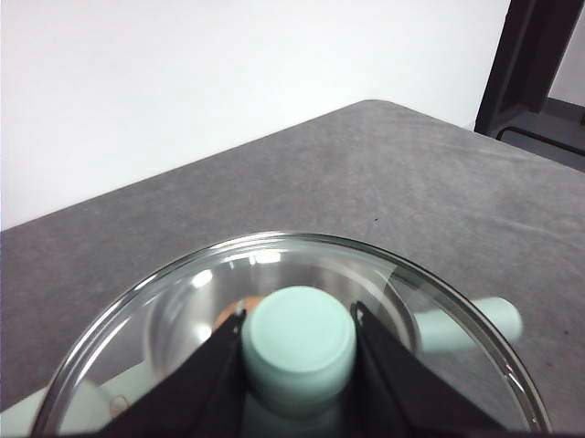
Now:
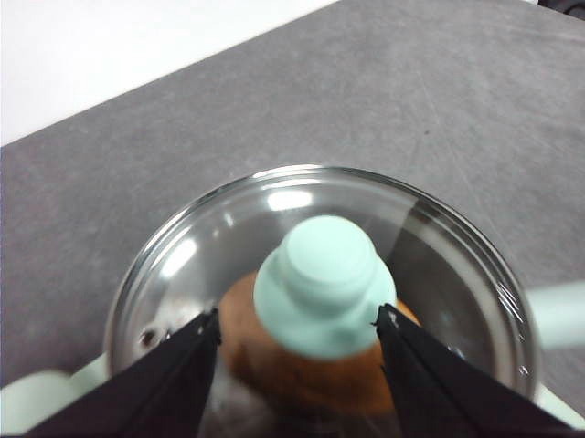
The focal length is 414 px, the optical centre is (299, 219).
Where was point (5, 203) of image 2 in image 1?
[25, 267]
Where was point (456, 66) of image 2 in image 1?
[400, 171]
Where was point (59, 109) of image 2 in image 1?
[76, 195]
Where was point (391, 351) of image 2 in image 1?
on the gripper
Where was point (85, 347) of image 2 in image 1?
hidden
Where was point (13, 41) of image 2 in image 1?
[50, 140]
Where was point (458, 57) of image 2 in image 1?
[401, 164]
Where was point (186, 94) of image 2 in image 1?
[182, 186]
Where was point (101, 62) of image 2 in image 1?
[116, 159]
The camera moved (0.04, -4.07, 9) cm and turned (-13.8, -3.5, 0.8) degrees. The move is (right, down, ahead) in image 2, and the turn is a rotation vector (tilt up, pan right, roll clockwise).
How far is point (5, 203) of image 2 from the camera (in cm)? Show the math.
In image 1: (25, 267)
Lens distortion: small
Without the rotation = (25, 267) rotated by (13.8, 3.5, -0.8) degrees = (60, 170)
Disparity in x = 60 - 5 = 55 px
Pixels from centre = 60 - 299 = -239 px
Depth = (focal length · move right - pixels from centre · move ahead) / disparity = (414 · 0.04 - (-239) · 9) / 55 = (16.56 - (-2151)) / 55 = 2167.56 / 55 = 39.4 cm
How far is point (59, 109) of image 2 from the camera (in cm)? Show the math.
In image 1: (76, 195)
Lens distortion: small
Without the rotation = (76, 195) rotated by (13.8, 3.5, -0.8) degrees = (98, 97)
Disparity in x = 98 - 59 = 39 px
Pixels from centre = 98 - 299 = -201 px
Depth = (focal length · move right - pixels from centre · move ahead) / disparity = (414 · 0.04 - (-201) · 9) / 39 = (16.56 - (-1809)) / 39 = 1825.56 / 39 = 46.8 cm
